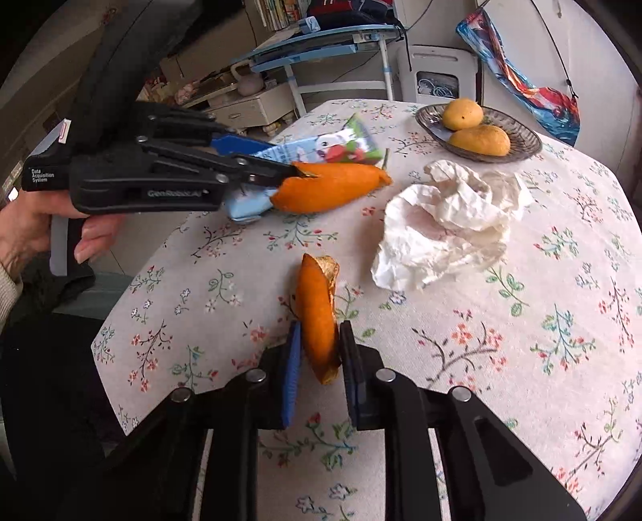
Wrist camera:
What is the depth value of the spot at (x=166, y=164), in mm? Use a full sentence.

The range from the camera to the spot at (x=166, y=164) is 88 mm.

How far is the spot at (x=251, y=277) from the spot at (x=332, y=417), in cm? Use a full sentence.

The Euclidean distance from the spot at (x=251, y=277) to the spot at (x=332, y=417) measures 10.7 cm.

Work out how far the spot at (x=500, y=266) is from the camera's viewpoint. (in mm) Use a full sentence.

The distance between the lens and the spot at (x=500, y=266) is 128 mm.

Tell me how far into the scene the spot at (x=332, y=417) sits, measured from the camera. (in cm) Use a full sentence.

Relative to the camera, the spot at (x=332, y=417) sits at a depth of 10.5 cm.

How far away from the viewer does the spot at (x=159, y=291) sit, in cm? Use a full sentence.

The spot at (x=159, y=291) sits 18.3 cm from the camera.

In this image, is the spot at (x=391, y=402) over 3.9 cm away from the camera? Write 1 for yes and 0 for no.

1

